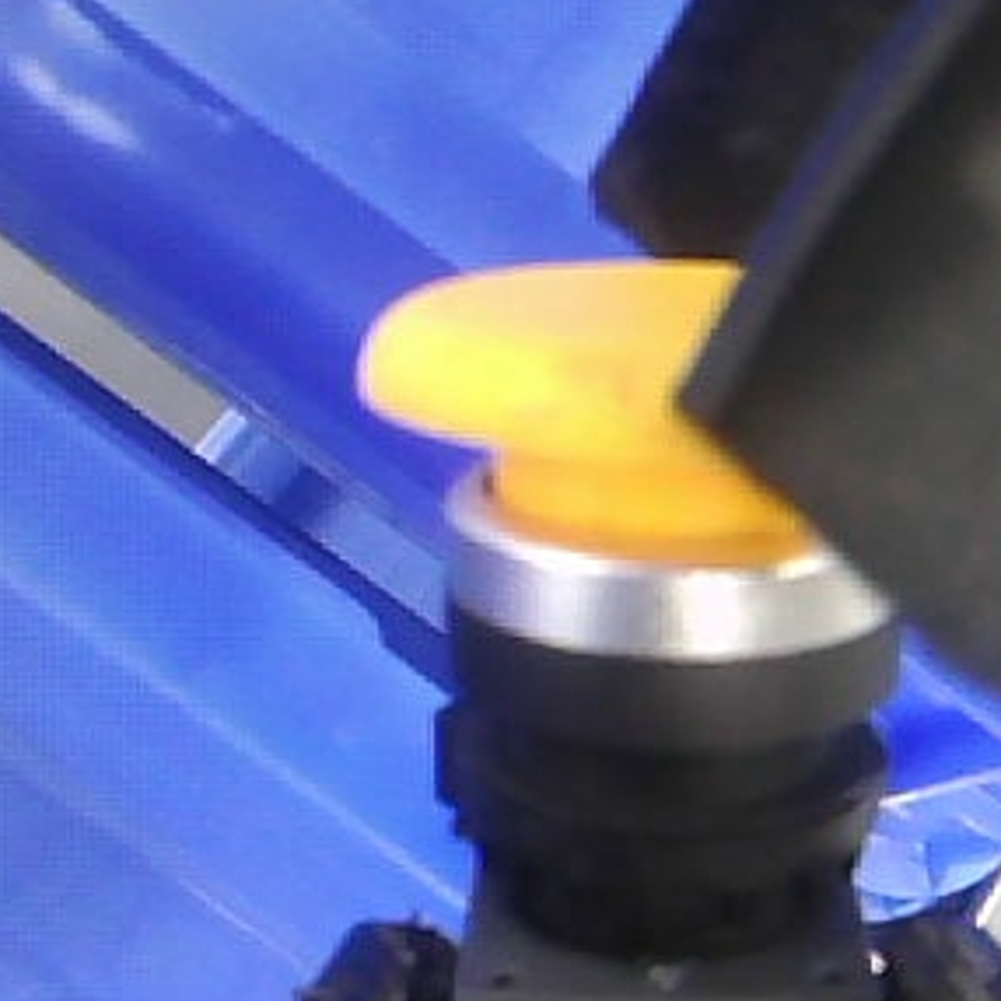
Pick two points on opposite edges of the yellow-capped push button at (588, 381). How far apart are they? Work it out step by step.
Physical span ≈ 1.9 cm
Edge pixels: (588, 264), (588, 551)
Span in pixels = 551 - 264 = 287 px
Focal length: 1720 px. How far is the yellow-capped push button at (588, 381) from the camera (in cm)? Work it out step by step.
Depth = focal length · physical span / span in pixels = 1720 · 1.9 / 287 = 11.4 cm
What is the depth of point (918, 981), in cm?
11.2
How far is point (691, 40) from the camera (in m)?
0.122
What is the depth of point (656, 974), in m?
0.114
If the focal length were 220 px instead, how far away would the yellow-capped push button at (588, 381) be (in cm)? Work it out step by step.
Depth = focal length · physical span / span in pixels = 220 · 1.9 / 287 = 1.5 cm
